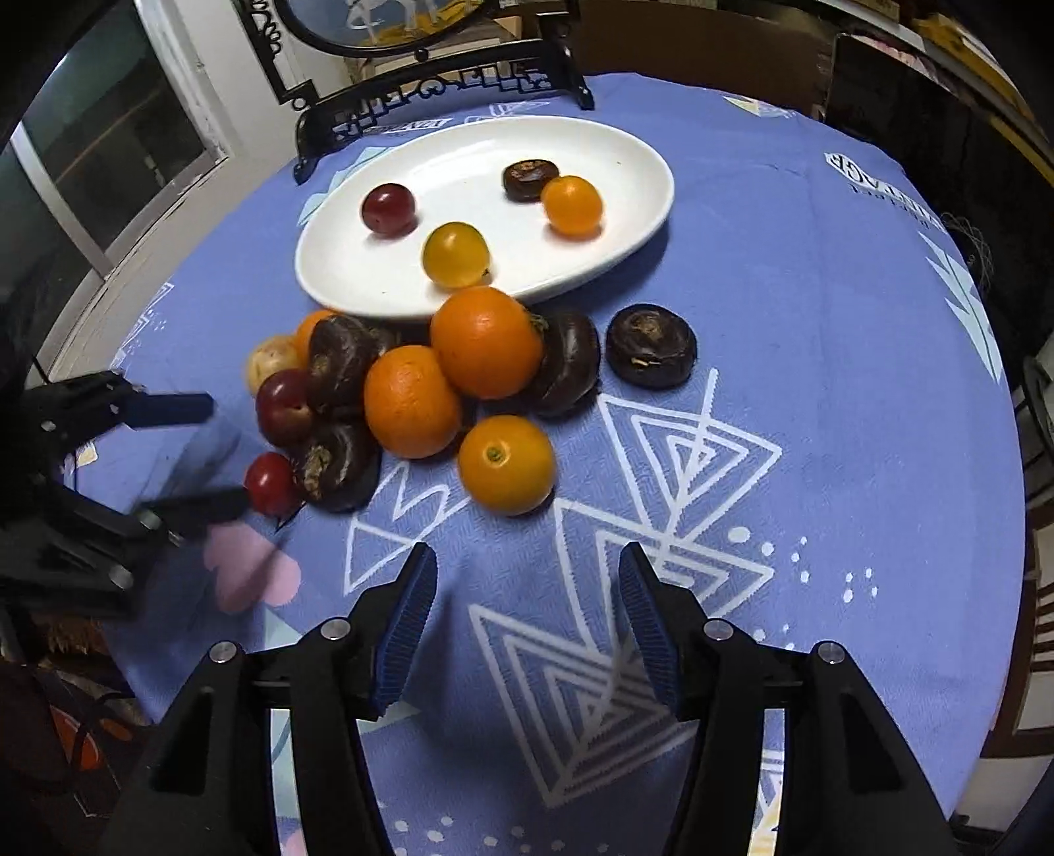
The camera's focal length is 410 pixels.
- Suppose the camera were aimed squarely at the small orange at pixel x=505, y=464. Which way, right or left, should it pan to center the small red fruit at pixel x=270, y=484?
- Left.
- If a crop mistakenly cut the small red fruit at pixel x=270, y=484 out of the photo, which half was kept, left or right?
- Right.
- If air were blown at the white oval plate at pixel x=329, y=282 from the photo's middle outward, which way would the white oval plate at pixel x=329, y=282 be pushed, right or left?
- Left.
